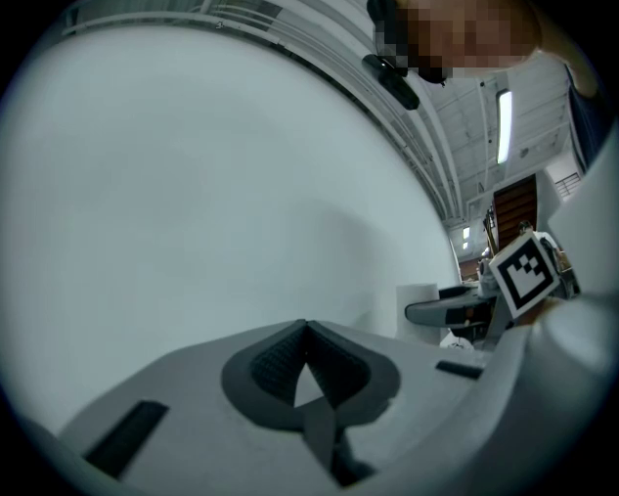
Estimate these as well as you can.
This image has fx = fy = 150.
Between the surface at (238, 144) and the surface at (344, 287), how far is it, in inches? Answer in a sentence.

The actual distance between the surface at (344, 287) and the surface at (238, 144) is close to 9.8 in.

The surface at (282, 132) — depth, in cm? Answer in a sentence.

The surface at (282, 132) lies at roughly 22.5 cm from the camera.

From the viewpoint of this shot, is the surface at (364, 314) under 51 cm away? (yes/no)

Yes.

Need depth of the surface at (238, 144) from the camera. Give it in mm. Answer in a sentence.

From the lens, the surface at (238, 144) is about 164 mm away.

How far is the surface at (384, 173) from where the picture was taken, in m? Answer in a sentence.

The camera sees the surface at (384, 173) at a depth of 0.521 m.

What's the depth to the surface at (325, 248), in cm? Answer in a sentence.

The distance between the lens and the surface at (325, 248) is 20.2 cm.

